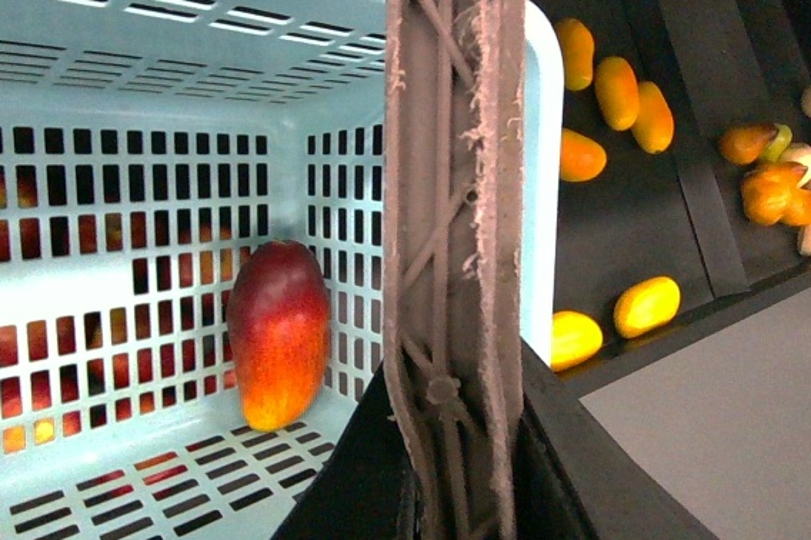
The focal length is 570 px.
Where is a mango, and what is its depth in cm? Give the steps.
Location: (279, 323)
Edge pixels: (278, 242), (278, 427)
Apparent span = 427 − 242 = 185 px
True span ≈ 11.0 cm
Depth = focal length × true span / apparent span = 570 × 11.0 / 185 = 33.9 cm
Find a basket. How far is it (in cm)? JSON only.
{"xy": [160, 45], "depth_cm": 22.2}
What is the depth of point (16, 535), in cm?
26.4
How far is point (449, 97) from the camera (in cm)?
7.2
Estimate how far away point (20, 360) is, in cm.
29.5
